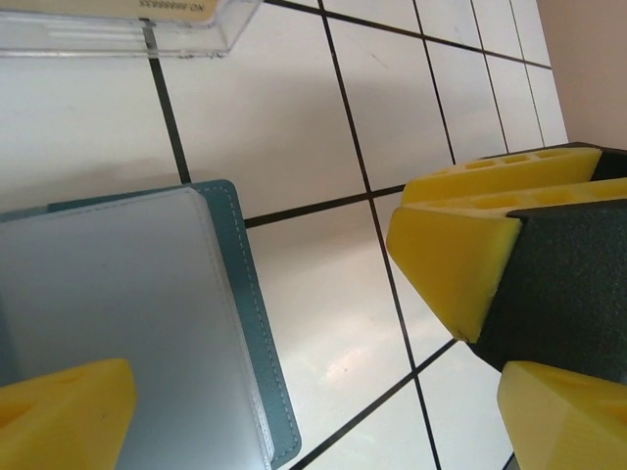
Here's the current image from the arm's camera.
| range to pixel x=608, y=305 (mm) | 79 |
| pixel x=546, y=414 vs pixel x=426, y=44 nearer camera | pixel x=546, y=414 |
| lens-to-pixel x=387, y=403 distance (mm) | 194 |
